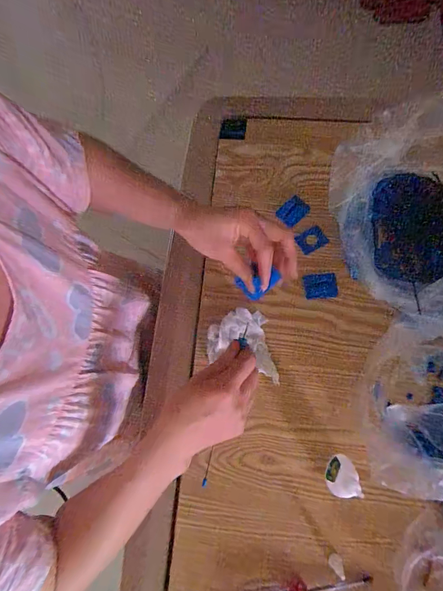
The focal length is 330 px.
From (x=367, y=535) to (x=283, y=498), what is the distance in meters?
0.102

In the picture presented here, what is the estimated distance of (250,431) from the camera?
0.419 metres

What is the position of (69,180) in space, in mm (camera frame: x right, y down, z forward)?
(-160, -121, 353)

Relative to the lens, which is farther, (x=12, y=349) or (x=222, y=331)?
(x=222, y=331)

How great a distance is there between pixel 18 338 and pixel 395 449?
423 mm

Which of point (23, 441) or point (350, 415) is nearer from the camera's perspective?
point (23, 441)

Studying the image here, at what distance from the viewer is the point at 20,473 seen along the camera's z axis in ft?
0.959

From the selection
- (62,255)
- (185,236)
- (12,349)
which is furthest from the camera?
(185,236)

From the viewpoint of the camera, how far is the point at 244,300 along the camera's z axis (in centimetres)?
46.4

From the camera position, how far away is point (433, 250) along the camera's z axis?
1.305ft

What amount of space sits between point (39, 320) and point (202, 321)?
20.7 cm

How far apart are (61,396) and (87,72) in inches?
12.32

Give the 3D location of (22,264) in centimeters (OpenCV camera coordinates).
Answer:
(-16.6, -2.6, 28.2)

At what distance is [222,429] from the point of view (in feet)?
1.078

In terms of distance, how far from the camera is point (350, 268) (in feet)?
1.458

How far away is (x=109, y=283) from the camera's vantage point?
392mm

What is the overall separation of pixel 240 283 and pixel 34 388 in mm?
215

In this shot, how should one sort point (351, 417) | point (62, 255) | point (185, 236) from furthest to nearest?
1. point (351, 417)
2. point (185, 236)
3. point (62, 255)

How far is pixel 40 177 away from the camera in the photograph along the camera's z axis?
1.042 ft

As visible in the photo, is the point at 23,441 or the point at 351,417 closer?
the point at 23,441

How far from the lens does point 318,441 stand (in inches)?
16.20

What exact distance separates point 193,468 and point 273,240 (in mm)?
297

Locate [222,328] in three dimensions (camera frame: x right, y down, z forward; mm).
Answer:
(2, 43, 430)
